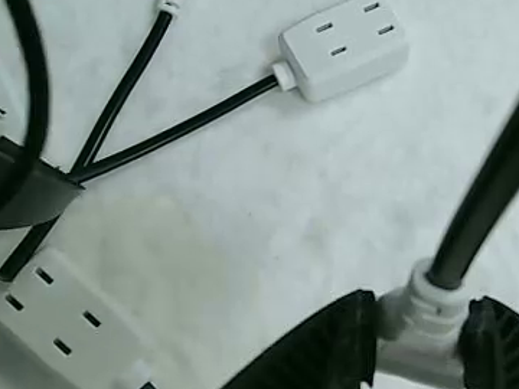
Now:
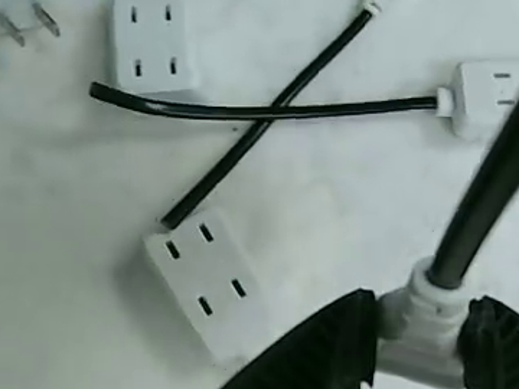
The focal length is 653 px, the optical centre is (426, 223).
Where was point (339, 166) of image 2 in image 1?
[175, 173]
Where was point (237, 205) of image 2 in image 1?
[76, 240]
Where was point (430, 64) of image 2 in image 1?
[248, 43]
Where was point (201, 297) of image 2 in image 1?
[55, 339]
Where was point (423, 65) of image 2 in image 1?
[240, 47]
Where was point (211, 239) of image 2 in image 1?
[51, 281]
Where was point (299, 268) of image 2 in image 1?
[156, 286]
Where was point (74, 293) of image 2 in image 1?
out of view
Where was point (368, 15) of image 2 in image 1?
[167, 15]
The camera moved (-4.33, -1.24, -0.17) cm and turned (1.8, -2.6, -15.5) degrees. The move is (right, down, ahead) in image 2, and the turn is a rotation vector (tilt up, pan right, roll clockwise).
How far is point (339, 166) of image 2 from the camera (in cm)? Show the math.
Same point in image 1: (175, 173)
Lens distortion: small
Without the rotation = (175, 173) rotated by (-1.8, 2.6, 15.5) degrees = (228, 134)
Disparity in x = 228 - 339 = -111 px
Pixels from centre = 228 - 426 = -198 px
Depth = (focal length * move right - pixels from centre * move ahead) / disparity = (653 * (-4.33) - (-198) * (-0.17)) / (-111) = (-2827.49 - 33.66) / (-111) = -2861.15 / (-111) = 25.8 cm
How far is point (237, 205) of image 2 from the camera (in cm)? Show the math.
Same point in image 1: (76, 240)
Lens distortion: small
Without the rotation = (76, 240) rotated by (-1.8, 2.6, 15.5) degrees = (118, 172)
Disparity in x = 118 - 237 = -119 px
Pixels from centre = 118 - 426 = -308 px
Depth = (focal length * move right - pixels from centre * move ahead) / disparity = (653 * (-4.33) - (-308) * (-0.17)) / (-119) = (-2827.49 - 52.36) / (-119) = -2879.85 / (-119) = 24.2 cm
